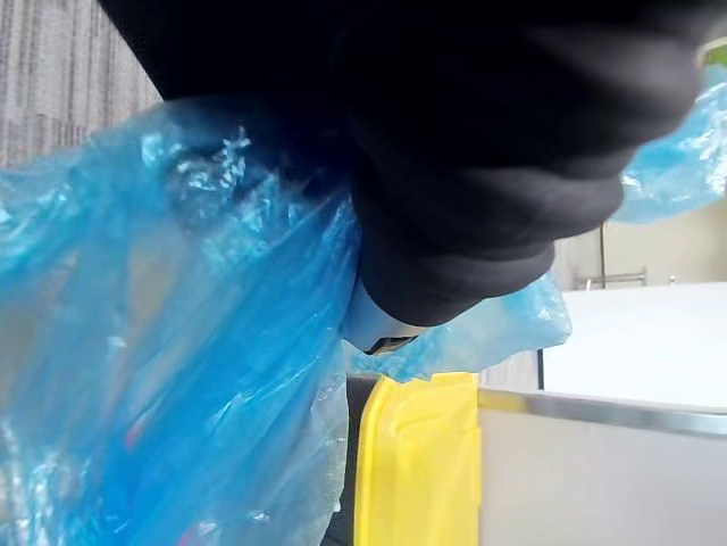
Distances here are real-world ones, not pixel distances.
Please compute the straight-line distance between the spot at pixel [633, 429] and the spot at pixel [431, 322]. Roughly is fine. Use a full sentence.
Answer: In the real scene, the spot at pixel [633, 429] and the spot at pixel [431, 322] are separated by 65cm, point to point.
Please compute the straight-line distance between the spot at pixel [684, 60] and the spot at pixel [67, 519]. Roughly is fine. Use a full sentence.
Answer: In the real scene, the spot at pixel [684, 60] and the spot at pixel [67, 519] are separated by 18cm, point to point.
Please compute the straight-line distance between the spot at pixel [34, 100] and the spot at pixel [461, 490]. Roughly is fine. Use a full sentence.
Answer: In the real scene, the spot at pixel [34, 100] and the spot at pixel [461, 490] are separated by 92cm, point to point.
